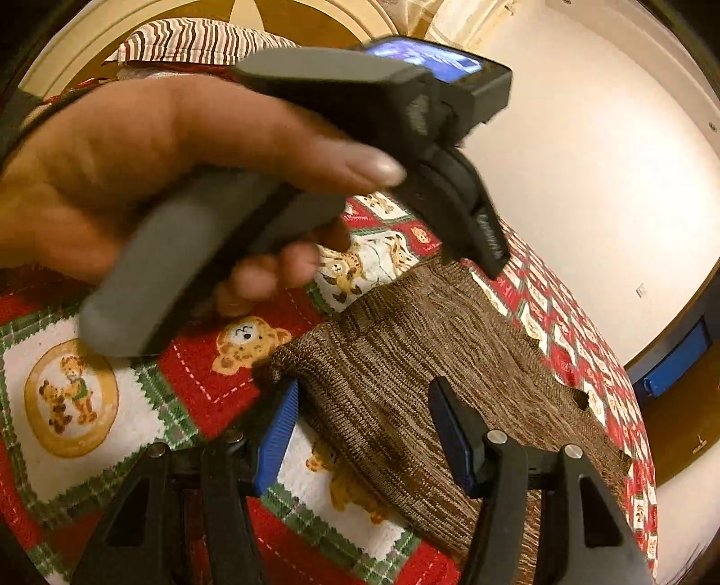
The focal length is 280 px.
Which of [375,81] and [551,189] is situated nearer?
[375,81]

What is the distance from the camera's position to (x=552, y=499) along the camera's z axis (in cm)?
5.0

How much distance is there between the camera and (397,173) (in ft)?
0.183

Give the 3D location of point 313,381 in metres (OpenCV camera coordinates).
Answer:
(-0.022, 0.031, 0.116)

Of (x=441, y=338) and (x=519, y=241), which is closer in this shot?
(x=441, y=338)

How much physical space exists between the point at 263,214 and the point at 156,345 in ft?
0.188

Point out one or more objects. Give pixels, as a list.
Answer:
- round wooden headboard (288, 27)

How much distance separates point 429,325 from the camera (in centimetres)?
18.4

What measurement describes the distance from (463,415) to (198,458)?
0.285 feet

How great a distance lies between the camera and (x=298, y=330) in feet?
0.459

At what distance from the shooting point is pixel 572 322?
1.938 feet

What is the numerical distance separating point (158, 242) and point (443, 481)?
0.149 meters

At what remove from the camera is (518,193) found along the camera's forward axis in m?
1.508

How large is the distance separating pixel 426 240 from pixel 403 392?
23.6 centimetres

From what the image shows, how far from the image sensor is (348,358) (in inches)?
5.24

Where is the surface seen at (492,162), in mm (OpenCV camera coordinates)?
(856, -979, 1518)

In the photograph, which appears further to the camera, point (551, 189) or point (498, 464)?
point (551, 189)

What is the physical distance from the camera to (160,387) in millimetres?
84
